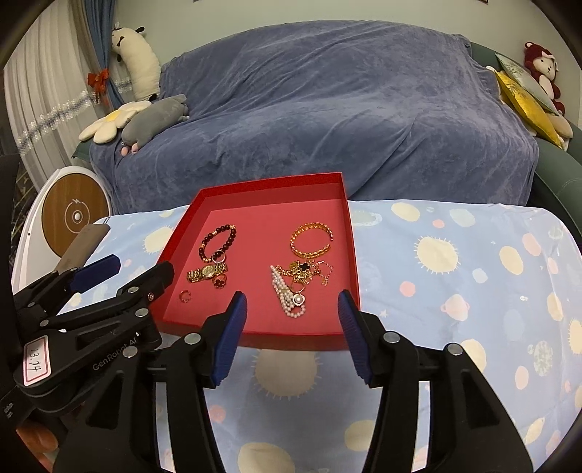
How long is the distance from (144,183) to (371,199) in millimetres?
1000

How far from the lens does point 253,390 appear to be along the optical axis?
175mm

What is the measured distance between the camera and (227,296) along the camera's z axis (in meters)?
0.259

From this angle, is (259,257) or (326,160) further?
(326,160)

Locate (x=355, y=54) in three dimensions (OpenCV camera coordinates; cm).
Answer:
(31.7, -89.5, 79.5)

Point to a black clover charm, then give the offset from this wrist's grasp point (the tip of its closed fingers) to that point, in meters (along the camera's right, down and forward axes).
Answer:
[304, 267], offset (0.015, 0.001, 0.139)

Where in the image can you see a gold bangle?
[312, 241]

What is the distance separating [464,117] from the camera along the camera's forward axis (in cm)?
59.1

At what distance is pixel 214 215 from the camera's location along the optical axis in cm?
38.1

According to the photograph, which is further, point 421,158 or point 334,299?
point 421,158

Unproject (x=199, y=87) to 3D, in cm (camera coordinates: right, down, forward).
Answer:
(-57.1, -92.4, 108.2)

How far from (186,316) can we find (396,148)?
0.737 metres

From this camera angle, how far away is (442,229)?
277 mm

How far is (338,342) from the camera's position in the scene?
17.4 centimetres

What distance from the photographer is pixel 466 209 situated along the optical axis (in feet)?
0.962

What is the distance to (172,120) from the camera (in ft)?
3.254

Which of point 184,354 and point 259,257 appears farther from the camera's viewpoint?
point 259,257

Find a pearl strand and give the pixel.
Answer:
(287, 295)

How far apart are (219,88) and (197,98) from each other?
7.24 inches

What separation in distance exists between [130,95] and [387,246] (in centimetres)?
207.1
